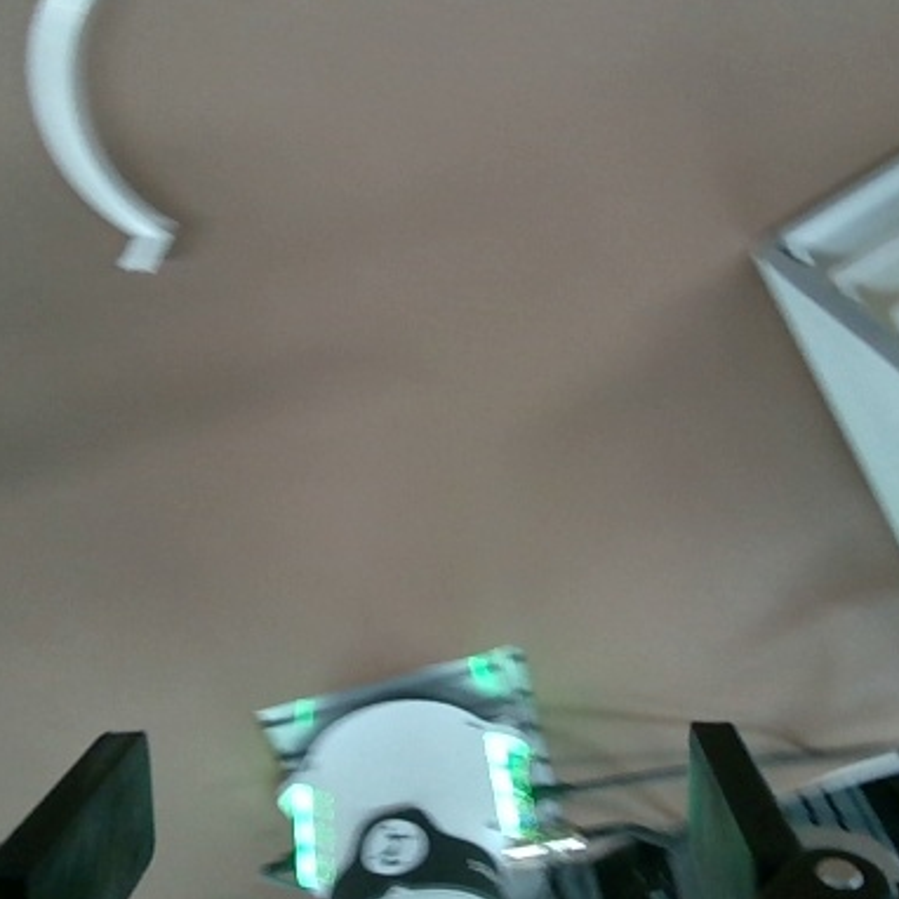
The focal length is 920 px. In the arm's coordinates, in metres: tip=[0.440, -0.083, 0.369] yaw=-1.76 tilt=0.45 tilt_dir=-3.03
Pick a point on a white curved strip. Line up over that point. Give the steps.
White curved strip: at (55, 48)
Where the gripper would land: (362, 177)
Error right in the picture ≈ -0.138 m
Error up in the picture ≈ 0.072 m
Picture right, in the arm's axes = (cos(yaw), sin(yaw)) = (cos(-1.76), sin(-1.76)) = (-0.188, -0.982)
Picture up, in the arm's axes = (-sin(yaw), cos(yaw)) = (0.982, -0.188)
Move = error right × picture right + error up × picture up = -0.138 × (-0.188, -0.982) + 0.072 × (0.982, -0.188) = (0.097, 0.122) m
Goal = tip + move = (0.440, -0.083) + (0.097, 0.122) = (0.537, 0.039) m
Distance to move = √(0.097² + 0.122²) = 0.156 m
Lined up before moving (within 0.02 m)? 0.156 ≥ 0.02, so no
